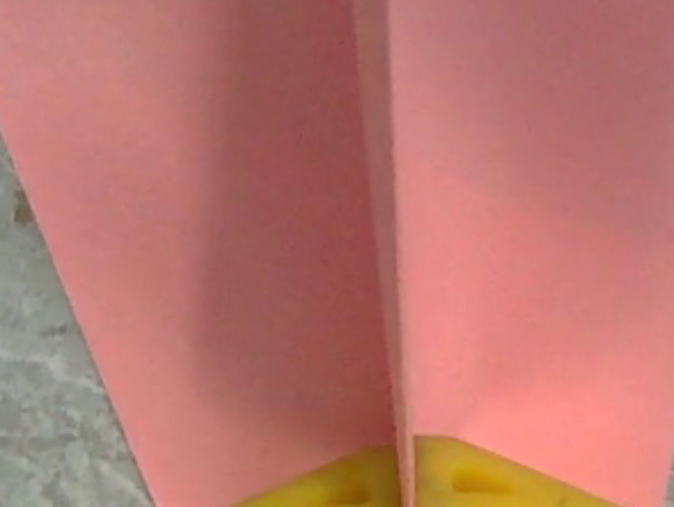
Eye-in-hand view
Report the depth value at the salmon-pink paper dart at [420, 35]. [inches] 4.6
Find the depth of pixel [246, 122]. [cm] 11.5
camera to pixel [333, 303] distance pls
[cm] 11.0
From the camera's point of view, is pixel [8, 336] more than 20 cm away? No.
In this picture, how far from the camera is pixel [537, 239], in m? 0.110
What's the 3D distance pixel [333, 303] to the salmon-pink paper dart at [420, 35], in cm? 3.7
